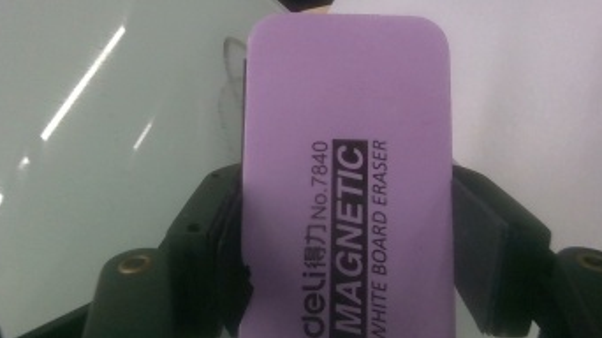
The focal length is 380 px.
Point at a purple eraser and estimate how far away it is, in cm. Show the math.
Pixel: (349, 317)
Edge pixels: (243, 197), (449, 197)
Size in pixels = 449 − 243 = 206 px
Real size ≈ 4.4 cm
Distance from the camera = focal length × real size / size in pixels = 380 × 4.4 / 206 = 8.1 cm
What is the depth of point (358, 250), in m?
0.079
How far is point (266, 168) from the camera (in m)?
0.083
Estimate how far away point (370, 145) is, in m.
0.083
